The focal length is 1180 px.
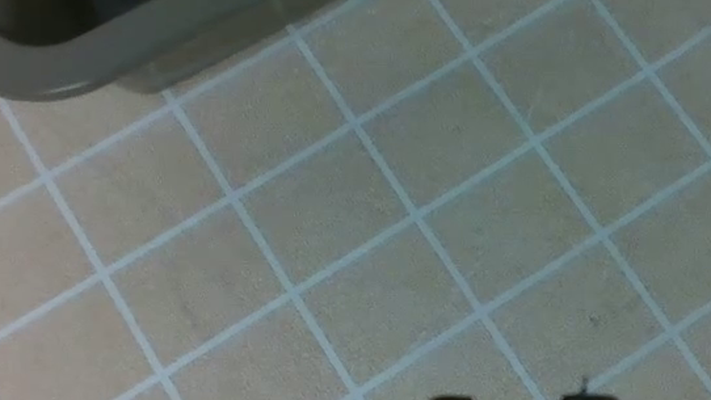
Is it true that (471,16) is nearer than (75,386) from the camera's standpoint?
No

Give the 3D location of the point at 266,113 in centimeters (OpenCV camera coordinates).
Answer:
(-3.0, -3.0, 41.2)

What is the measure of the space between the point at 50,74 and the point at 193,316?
0.340ft

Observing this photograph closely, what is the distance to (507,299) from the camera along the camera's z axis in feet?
1.259

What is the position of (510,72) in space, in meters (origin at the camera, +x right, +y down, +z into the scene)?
(0.054, -0.044, 0.408)

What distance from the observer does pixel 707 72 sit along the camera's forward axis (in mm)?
401

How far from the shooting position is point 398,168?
0.401 metres

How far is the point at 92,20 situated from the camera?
0.424 metres

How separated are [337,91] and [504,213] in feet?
0.237

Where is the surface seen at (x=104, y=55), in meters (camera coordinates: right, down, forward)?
(-0.066, -0.038, 0.323)

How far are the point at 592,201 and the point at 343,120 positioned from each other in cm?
9.0

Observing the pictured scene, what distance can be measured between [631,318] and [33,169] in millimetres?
205

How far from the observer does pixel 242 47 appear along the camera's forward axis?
1.349ft

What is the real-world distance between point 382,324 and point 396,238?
1.16 inches

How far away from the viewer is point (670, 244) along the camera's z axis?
0.384 metres

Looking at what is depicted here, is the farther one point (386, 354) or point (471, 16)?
point (471, 16)

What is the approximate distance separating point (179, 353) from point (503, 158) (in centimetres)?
12.4

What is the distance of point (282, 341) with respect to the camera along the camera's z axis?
38.7cm

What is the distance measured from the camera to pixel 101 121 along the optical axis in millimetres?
416

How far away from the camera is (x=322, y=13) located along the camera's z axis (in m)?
0.421
